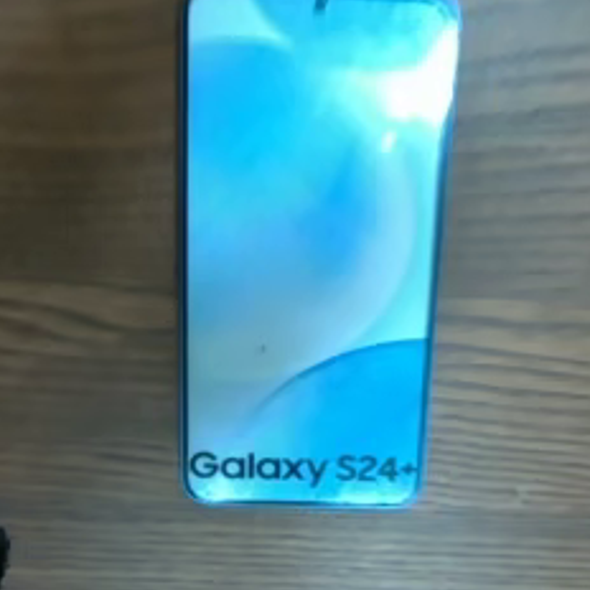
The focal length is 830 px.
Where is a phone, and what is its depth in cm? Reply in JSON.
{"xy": [316, 100], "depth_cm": 23.0}
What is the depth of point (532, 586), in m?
0.28
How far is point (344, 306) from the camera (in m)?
0.25
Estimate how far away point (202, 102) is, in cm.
22.9
